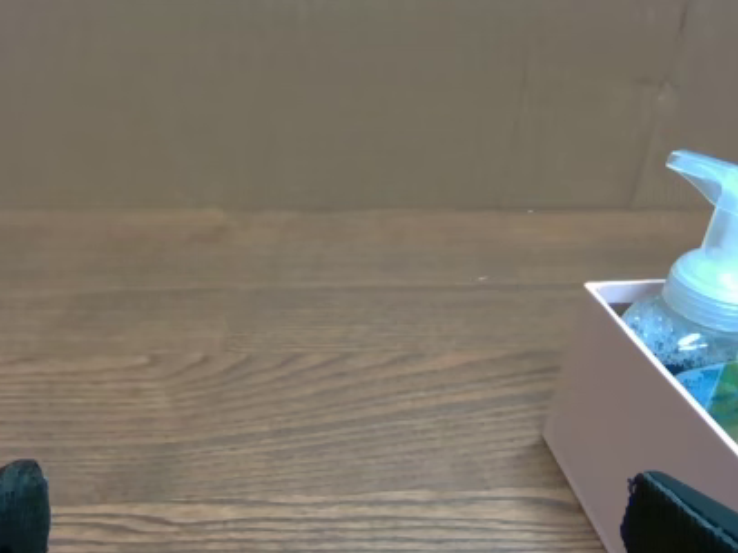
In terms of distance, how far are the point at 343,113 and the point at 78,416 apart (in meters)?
0.366

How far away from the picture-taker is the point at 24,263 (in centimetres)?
49.1

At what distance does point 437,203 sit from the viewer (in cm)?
63.1

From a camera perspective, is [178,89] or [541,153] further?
[541,153]

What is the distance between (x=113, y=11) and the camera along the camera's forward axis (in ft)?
1.655

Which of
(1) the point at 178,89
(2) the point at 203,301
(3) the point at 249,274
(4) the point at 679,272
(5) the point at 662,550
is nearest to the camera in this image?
(5) the point at 662,550

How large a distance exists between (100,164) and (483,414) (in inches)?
17.33

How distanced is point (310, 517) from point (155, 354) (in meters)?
0.171

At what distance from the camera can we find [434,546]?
0.278 m

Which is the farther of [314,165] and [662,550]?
[314,165]

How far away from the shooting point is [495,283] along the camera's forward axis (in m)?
0.501

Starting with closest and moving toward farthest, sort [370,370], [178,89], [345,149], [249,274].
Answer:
[370,370]
[249,274]
[178,89]
[345,149]

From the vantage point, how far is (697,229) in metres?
0.621

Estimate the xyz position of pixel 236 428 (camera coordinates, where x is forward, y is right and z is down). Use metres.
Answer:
(0.336, -0.077, 0.088)

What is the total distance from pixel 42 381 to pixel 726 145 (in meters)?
0.674

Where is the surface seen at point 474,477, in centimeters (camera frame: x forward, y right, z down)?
(31.7, 5.6, 10.8)

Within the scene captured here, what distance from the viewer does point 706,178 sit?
0.830 feet

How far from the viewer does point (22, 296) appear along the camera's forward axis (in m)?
0.445

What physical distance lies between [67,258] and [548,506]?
0.428 meters

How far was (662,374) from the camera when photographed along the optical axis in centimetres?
23.7

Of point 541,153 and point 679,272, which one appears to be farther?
point 541,153

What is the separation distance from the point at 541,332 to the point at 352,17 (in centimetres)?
32.2

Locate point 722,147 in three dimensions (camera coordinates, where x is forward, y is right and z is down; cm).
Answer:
(63.5, 37.2, -13.6)
